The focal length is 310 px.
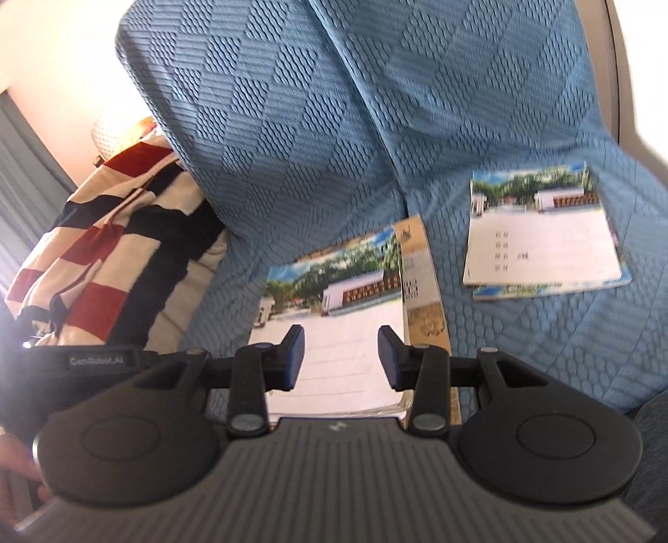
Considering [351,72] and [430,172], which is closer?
[351,72]

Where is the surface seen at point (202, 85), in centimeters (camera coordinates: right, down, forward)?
(-21.7, -30.2, 40.8)

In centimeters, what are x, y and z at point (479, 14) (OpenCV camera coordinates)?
(18.2, -32.0, 25.5)

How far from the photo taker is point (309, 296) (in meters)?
0.341

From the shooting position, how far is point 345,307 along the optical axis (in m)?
0.303

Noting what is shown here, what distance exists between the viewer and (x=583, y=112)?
298 mm

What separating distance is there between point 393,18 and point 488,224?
283mm

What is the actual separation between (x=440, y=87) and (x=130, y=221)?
0.578 meters

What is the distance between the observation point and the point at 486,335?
0.256 metres

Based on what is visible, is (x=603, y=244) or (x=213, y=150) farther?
(x=213, y=150)

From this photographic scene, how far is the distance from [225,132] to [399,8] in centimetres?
34.1

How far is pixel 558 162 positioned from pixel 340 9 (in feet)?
1.152

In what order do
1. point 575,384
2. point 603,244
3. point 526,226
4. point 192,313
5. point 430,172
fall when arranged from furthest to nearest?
point 192,313
point 430,172
point 526,226
point 603,244
point 575,384

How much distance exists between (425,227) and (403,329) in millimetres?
177

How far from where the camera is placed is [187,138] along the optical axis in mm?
486

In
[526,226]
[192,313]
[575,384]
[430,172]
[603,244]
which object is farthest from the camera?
[192,313]

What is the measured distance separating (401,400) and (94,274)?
53.5cm

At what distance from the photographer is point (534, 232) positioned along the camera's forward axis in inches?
11.40

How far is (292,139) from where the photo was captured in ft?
1.496

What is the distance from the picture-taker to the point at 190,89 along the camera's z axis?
416 millimetres

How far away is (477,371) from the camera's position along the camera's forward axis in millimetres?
82

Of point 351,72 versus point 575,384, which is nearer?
point 575,384

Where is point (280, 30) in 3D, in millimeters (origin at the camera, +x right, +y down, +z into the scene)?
(-75, -327, 325)
